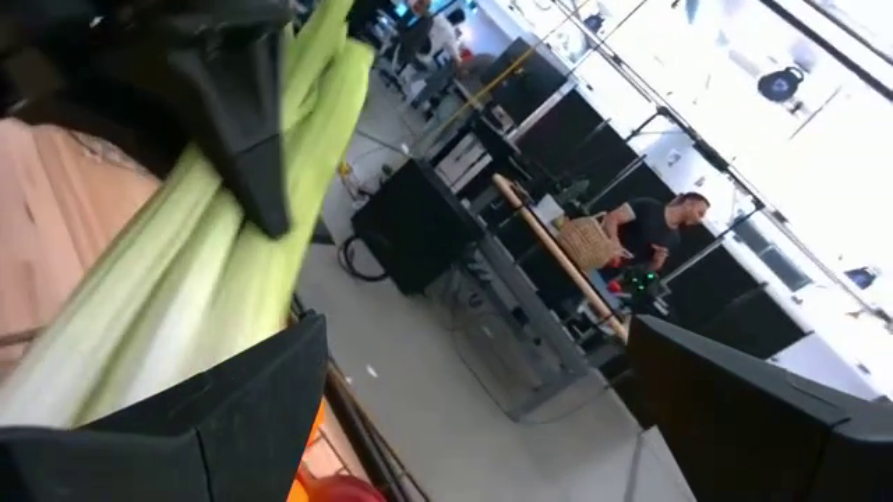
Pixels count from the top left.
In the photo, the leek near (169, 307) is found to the left of the gripper.
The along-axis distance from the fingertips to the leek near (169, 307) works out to 2.3 cm.
